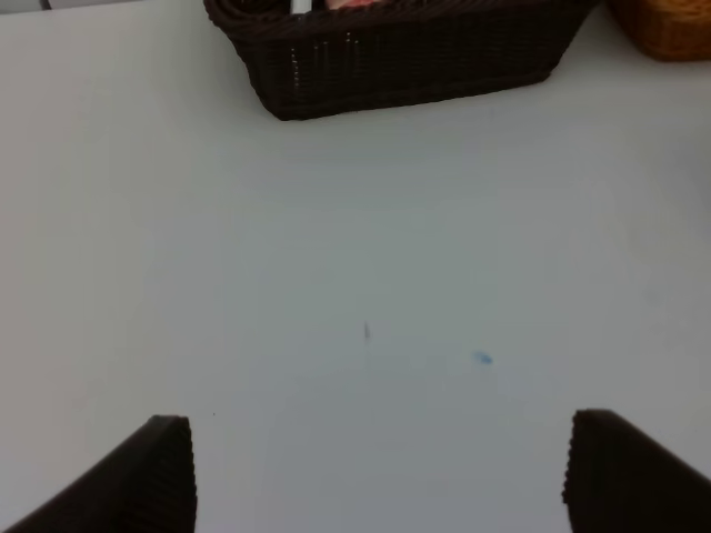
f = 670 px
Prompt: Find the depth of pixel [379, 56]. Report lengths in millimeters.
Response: 488 mm

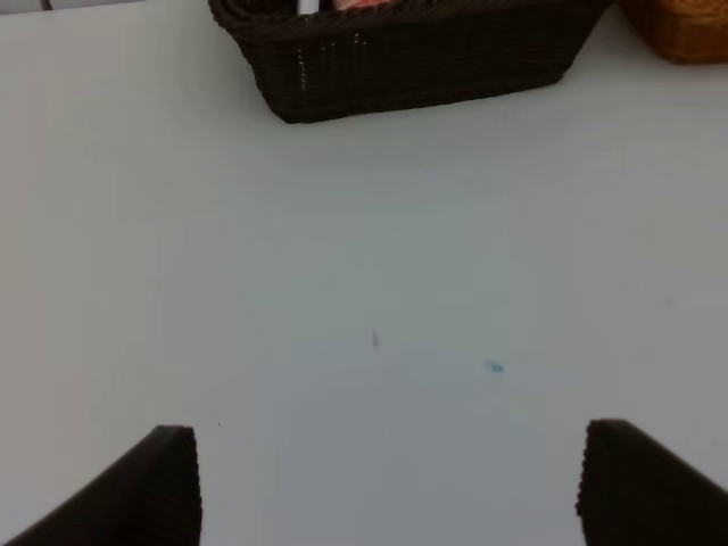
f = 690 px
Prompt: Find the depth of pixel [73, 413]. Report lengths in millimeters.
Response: 389 mm

